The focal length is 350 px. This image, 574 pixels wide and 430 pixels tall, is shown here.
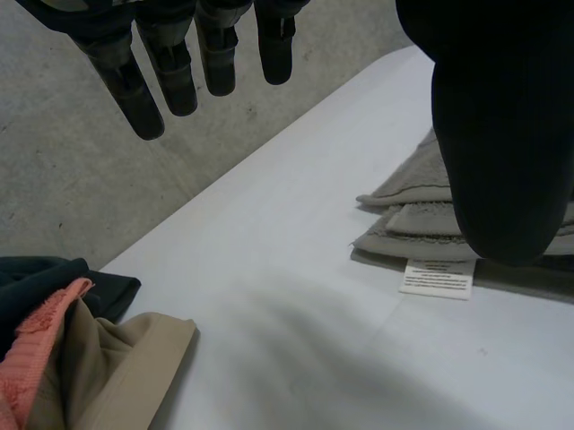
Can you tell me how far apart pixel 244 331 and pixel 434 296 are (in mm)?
147

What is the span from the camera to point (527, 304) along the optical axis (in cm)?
18.8

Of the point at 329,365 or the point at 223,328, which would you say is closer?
the point at 329,365

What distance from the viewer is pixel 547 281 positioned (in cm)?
19.3

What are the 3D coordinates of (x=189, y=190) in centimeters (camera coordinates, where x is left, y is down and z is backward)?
(19.5, -5.5, -70.0)

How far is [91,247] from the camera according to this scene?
61.1cm

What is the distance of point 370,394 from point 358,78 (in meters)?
0.806

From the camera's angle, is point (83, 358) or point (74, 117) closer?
point (83, 358)

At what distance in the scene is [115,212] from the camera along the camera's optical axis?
2.054ft

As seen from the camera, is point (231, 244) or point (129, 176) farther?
point (129, 176)

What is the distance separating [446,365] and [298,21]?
0.808 meters

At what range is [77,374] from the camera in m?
0.250

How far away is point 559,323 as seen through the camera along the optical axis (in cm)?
17.2

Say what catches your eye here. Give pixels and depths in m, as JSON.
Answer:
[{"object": "white care label", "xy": [437, 278], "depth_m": 0.231}]

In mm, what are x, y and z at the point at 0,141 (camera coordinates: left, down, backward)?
(432, -116, -525)

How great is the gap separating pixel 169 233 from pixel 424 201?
42.9 centimetres

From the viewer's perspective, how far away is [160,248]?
0.541 meters

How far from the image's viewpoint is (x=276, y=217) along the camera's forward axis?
42.5cm
